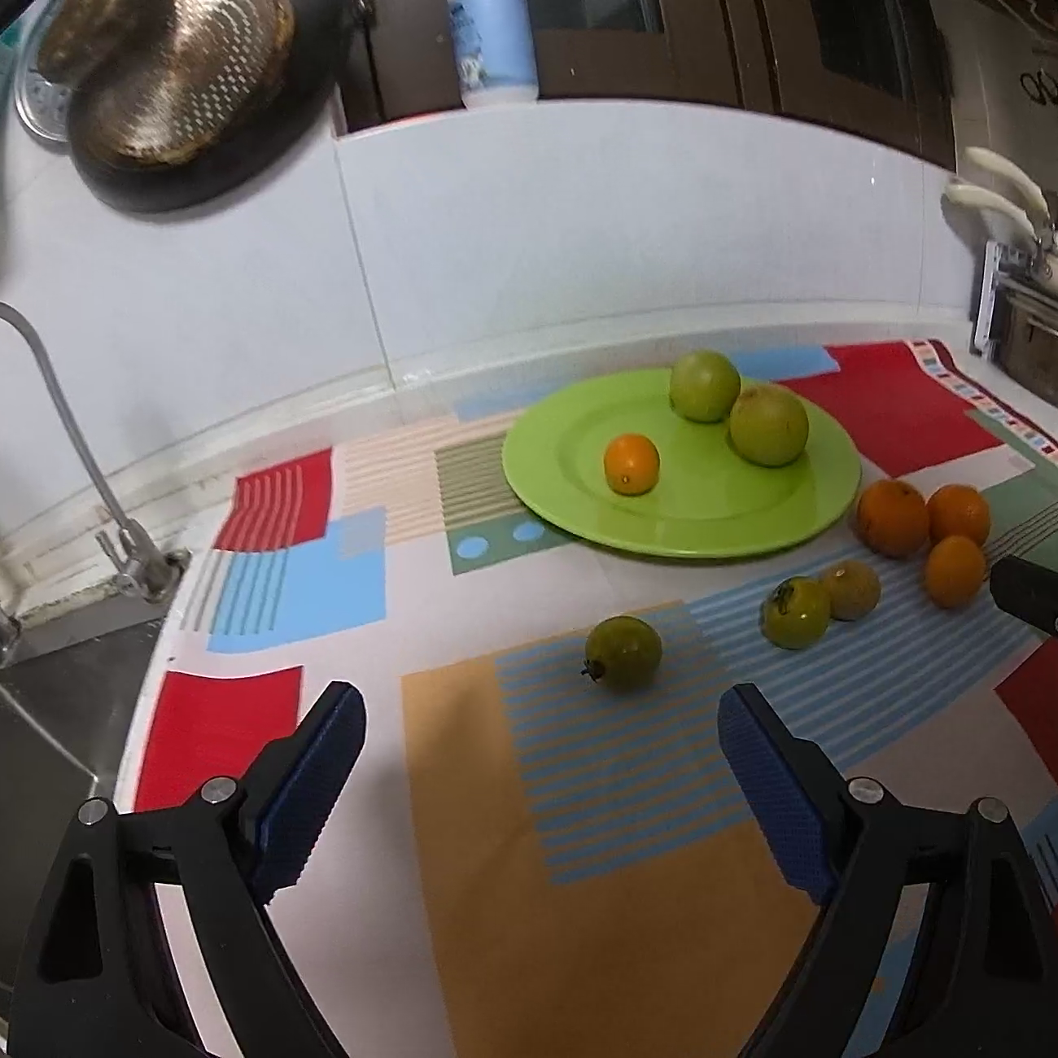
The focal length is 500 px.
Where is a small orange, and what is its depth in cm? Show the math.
Pixel: (630, 464)
Edge pixels: (631, 433), (631, 496)
Size in the image = 496 - 433 = 63 px
Physical size ≈ 3.5 cm
Distance from the camera = focal length · physical size / size in the image = 500 · 3.5 / 63 = 27.8 cm
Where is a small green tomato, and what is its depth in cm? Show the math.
Pixel: (623, 653)
Edge pixels: (587, 635), (657, 670)
Size in the image = √((657 - 587)² + (670 - 635)²) = 78 px
Physical size ≈ 2.9 cm
Distance from the camera = focal length · physical size / size in the image = 500 · 2.9 / 78 = 18.6 cm
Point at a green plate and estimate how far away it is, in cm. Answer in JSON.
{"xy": [815, 505], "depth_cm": 22.9}
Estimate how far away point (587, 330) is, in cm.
37.3
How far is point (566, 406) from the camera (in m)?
0.341
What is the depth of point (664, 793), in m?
0.150
